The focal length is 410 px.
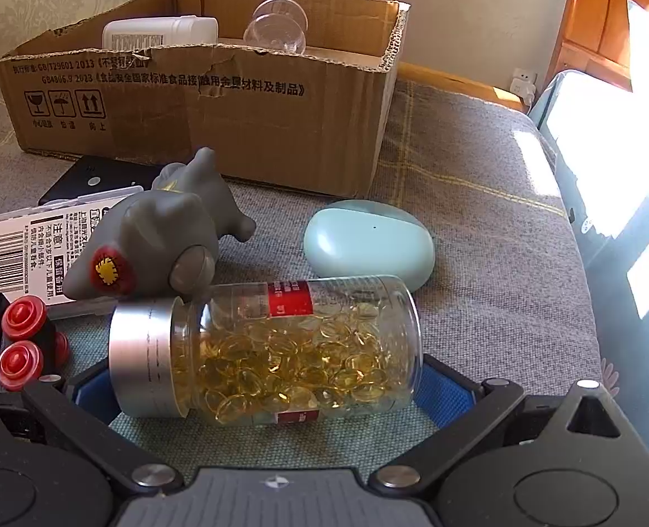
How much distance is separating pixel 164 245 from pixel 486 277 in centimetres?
15.3

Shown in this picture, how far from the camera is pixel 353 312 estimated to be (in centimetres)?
11.8

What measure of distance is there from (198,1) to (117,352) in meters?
0.407

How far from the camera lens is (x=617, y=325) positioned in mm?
546

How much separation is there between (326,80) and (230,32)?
28.8 centimetres

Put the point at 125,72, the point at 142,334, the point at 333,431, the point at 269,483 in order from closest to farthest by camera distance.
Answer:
the point at 269,483 < the point at 142,334 < the point at 333,431 < the point at 125,72

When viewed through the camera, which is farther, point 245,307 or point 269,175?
point 269,175

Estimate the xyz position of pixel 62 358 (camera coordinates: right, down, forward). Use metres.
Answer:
(-0.101, 0.038, 0.135)

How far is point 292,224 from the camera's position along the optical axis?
208mm

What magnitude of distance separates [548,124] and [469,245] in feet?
3.578

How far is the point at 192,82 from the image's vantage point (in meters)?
0.182

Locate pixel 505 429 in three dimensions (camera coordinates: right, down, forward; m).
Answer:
(0.039, 0.035, 0.077)

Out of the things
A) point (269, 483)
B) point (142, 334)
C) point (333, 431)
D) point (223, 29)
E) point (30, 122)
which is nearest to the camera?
point (269, 483)

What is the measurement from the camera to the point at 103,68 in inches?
7.15

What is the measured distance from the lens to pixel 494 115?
0.341m

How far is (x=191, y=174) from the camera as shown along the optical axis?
143 mm

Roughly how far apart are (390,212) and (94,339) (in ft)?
0.464

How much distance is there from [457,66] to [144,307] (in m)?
1.438

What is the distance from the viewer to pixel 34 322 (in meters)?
0.119

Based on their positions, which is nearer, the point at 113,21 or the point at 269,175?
the point at 269,175

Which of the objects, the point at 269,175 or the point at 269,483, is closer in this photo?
the point at 269,483

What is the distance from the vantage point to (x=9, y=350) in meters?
0.108

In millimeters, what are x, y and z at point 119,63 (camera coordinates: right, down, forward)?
(-105, -106, 179)
